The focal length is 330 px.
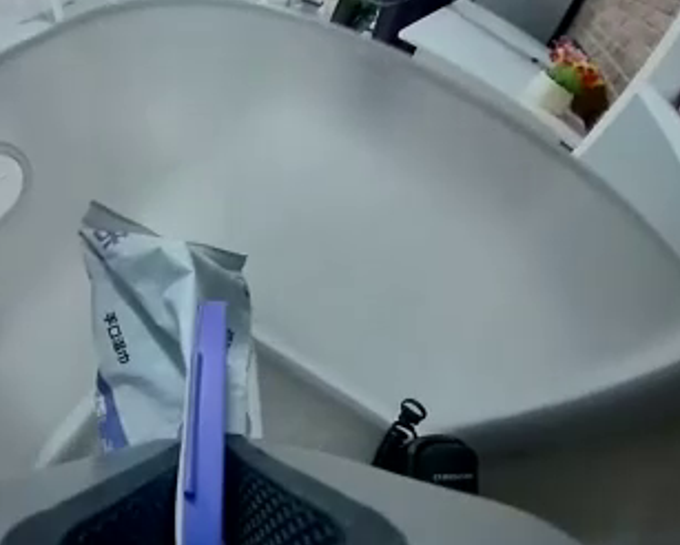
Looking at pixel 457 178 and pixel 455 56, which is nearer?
pixel 457 178

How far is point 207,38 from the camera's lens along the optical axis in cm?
10.3

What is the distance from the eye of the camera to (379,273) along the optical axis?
0.586 ft

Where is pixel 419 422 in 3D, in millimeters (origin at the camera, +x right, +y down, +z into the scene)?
(66, 114, 260)

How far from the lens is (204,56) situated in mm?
107

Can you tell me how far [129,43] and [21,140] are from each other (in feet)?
0.172

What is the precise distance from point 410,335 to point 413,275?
1.99 inches

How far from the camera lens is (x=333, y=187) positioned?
149 millimetres

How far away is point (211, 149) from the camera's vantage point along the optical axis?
145 millimetres

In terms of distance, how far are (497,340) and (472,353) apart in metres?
0.021

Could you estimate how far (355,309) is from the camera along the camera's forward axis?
0.208 meters

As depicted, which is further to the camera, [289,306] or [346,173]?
[289,306]

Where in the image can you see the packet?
[158, 333]

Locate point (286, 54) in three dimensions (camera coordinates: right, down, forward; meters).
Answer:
(-0.014, -0.079, 0.110)

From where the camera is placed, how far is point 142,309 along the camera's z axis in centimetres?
10.2

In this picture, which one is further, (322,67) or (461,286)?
(461,286)

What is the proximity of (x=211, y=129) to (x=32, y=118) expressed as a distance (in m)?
0.077

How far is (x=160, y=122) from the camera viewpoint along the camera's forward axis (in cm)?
12.1
